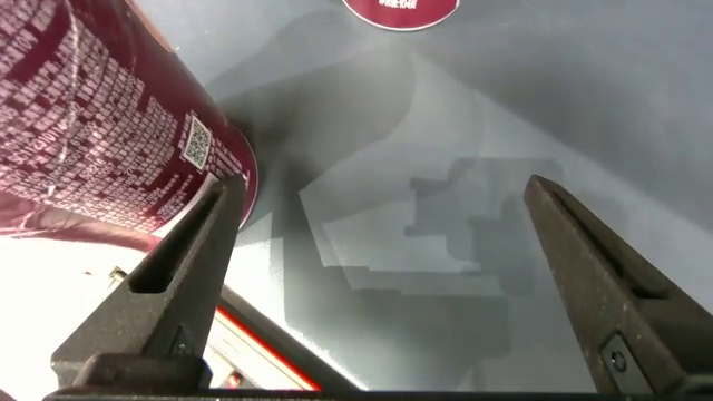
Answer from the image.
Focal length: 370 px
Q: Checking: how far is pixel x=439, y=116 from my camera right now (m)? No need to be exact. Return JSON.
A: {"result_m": 0.17}
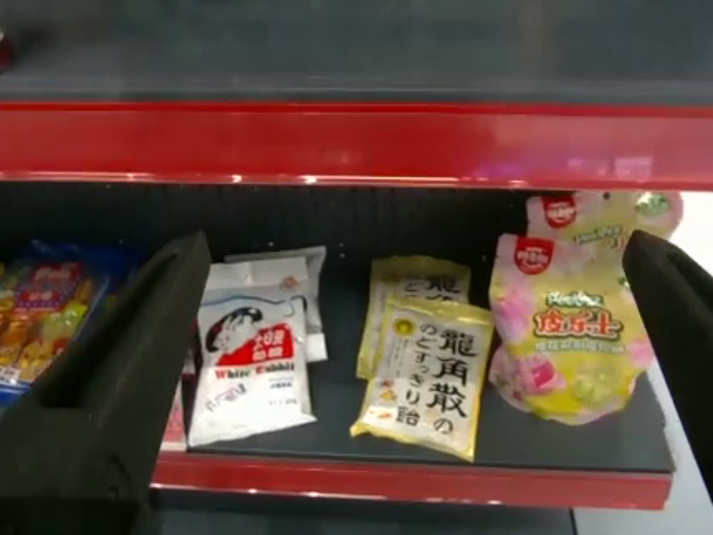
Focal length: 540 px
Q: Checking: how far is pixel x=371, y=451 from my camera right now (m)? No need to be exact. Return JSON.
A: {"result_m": 0.58}
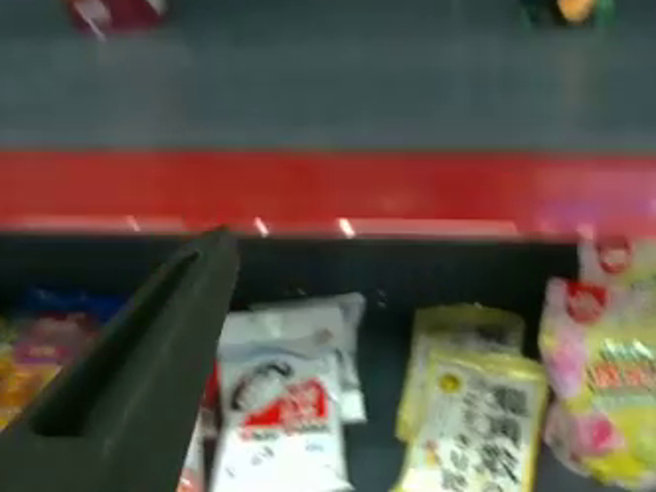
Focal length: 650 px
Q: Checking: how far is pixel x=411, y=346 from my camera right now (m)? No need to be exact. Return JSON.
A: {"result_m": 0.76}
